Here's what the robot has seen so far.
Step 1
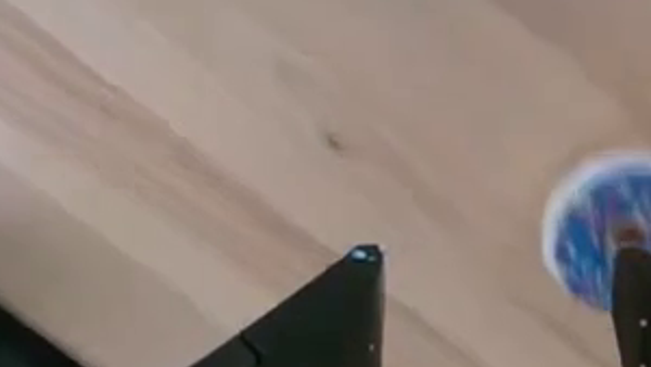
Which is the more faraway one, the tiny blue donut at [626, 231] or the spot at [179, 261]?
It's the spot at [179, 261].
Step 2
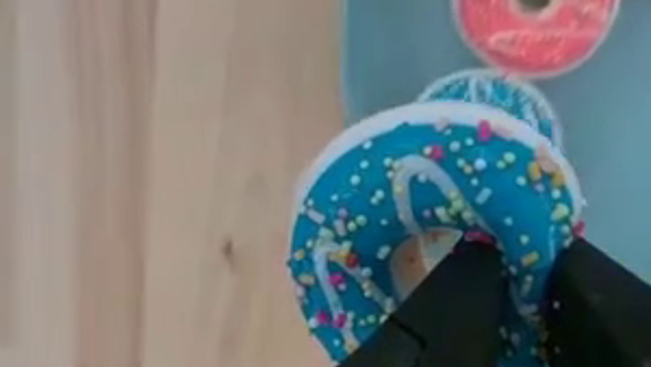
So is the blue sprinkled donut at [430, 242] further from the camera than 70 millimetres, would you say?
yes
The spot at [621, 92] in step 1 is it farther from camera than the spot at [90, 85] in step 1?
no
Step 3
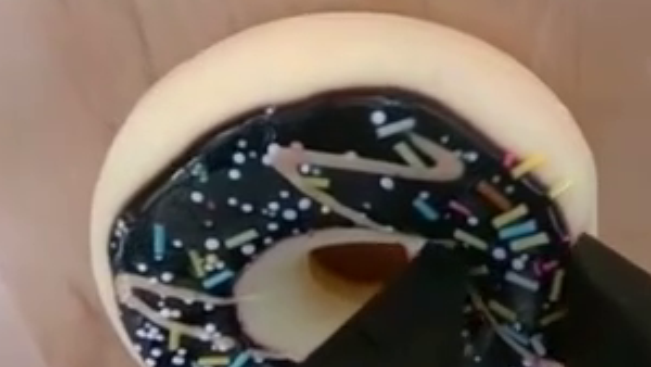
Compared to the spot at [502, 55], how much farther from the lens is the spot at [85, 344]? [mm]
The spot at [85, 344] sits 62 millimetres further back.
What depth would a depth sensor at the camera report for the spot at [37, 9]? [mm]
About 121 millimetres from the camera.
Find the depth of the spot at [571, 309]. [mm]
Roughly 95 millimetres from the viewpoint.
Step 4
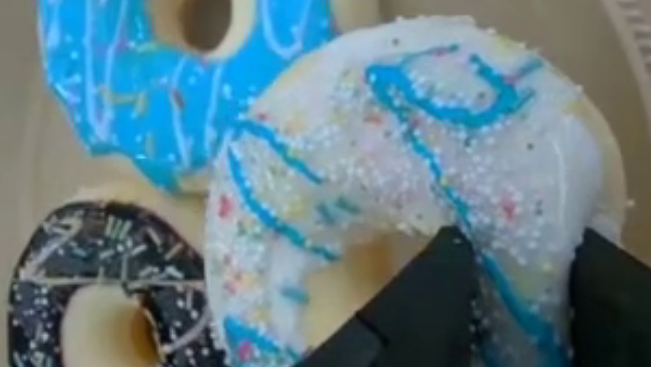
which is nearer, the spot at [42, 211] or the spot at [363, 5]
The spot at [363, 5] is the nearer one.
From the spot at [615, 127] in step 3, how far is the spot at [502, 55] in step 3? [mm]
Approximately 24 millimetres.
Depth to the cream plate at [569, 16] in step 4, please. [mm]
About 141 millimetres.
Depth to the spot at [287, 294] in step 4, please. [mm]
Roughly 124 millimetres.
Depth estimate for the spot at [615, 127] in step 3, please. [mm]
109 millimetres.
